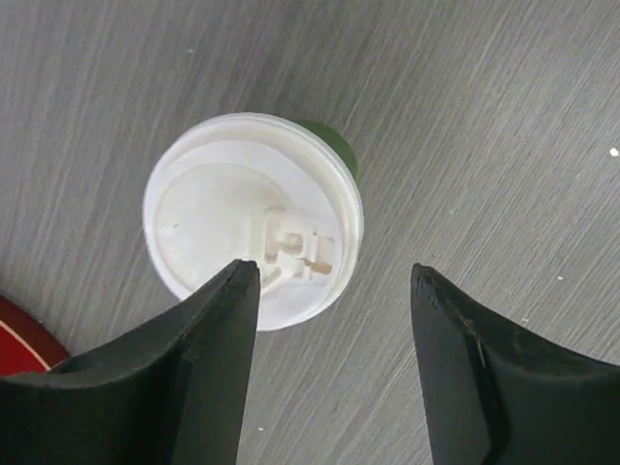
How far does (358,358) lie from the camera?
0.34m

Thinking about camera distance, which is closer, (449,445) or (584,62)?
(449,445)

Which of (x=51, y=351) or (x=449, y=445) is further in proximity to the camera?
(x=51, y=351)

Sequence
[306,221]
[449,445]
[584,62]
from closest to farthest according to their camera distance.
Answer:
[449,445] → [306,221] → [584,62]

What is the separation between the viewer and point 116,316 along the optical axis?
1.217ft

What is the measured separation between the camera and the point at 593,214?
10.72 inches

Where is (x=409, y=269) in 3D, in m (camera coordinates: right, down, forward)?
(0.063, 0.023, 0.308)

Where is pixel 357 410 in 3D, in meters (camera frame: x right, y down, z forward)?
(0.034, 0.127, 0.352)

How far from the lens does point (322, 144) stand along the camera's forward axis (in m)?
0.19

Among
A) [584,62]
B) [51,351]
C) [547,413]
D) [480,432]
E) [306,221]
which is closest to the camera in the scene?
[547,413]

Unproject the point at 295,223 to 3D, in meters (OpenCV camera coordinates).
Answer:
(-0.006, -0.004, 0.190)

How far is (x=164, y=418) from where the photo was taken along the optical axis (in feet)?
0.23

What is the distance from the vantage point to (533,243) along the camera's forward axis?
0.936ft

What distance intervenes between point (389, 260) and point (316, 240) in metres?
0.13

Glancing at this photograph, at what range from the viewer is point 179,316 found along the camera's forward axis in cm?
10.1

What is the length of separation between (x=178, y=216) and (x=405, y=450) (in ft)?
0.84

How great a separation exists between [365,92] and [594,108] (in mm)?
127

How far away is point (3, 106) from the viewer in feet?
1.10

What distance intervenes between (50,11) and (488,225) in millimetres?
301

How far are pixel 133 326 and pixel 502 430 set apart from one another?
0.34m

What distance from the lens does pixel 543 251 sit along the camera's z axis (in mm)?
286

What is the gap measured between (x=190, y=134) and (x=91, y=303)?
0.771ft

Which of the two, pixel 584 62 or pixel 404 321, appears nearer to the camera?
pixel 584 62
